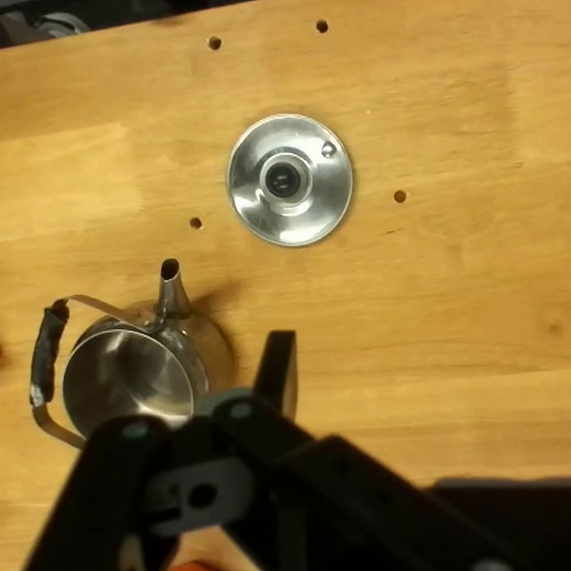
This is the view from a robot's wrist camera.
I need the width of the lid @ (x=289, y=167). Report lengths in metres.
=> Probably around 0.092 metres.
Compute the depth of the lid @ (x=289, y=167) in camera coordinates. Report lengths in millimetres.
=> 407 millimetres or so.
